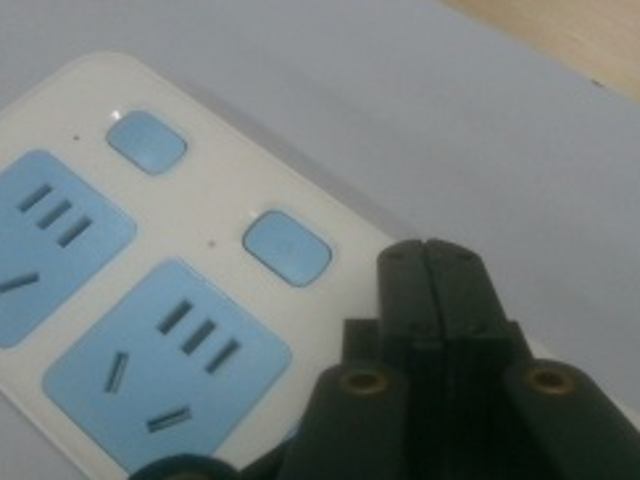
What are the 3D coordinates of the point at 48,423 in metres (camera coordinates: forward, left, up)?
(0.107, 0.048, -0.033)

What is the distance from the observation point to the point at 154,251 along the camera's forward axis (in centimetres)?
12.1

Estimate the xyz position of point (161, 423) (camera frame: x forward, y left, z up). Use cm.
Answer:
(10.5, 2.8, -3.3)

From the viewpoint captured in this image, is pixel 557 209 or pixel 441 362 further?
pixel 557 209

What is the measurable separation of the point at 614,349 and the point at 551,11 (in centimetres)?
14.8

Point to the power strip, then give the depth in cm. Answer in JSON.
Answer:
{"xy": [80, 262], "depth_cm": 12.1}

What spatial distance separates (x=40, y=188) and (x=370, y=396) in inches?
3.73

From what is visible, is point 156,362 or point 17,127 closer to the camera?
point 156,362

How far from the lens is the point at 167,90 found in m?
0.14

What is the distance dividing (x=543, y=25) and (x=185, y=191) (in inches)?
6.57

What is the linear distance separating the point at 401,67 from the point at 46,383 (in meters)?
0.13

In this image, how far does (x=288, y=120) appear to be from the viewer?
0.570ft

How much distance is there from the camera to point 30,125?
0.14 meters

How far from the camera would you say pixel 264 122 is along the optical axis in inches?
6.84

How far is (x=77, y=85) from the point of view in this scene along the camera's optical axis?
14.3cm

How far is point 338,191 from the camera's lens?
0.532ft

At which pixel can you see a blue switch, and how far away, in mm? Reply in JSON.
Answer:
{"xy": [285, 249], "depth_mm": 121}

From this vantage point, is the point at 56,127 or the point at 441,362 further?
the point at 56,127

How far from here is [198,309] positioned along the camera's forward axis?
0.378 ft
